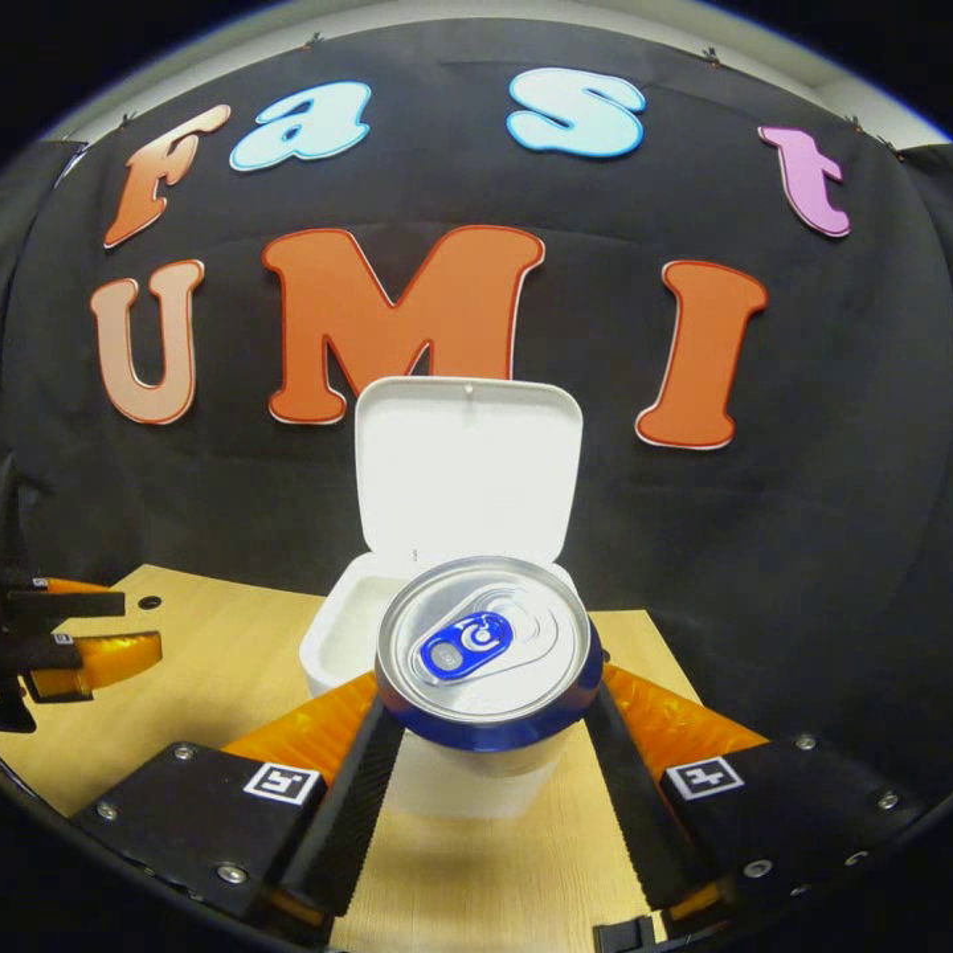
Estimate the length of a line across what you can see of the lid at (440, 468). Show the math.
Physical size ≈ 18.7 cm
Edge pixels: (356, 468), (576, 468)
Size in the image = 576 − 356 = 220 px
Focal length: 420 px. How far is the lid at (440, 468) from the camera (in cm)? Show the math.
Distance = focal length × physical size / size in the image = 420 × 18.7 / 220 = 35.7 cm
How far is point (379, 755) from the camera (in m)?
0.094
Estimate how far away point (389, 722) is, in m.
0.111
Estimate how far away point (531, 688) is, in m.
0.094
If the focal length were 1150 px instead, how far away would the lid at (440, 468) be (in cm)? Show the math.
Distance = focal length × physical size / size in the image = 1150 × 18.7 / 220 = 97.8 cm
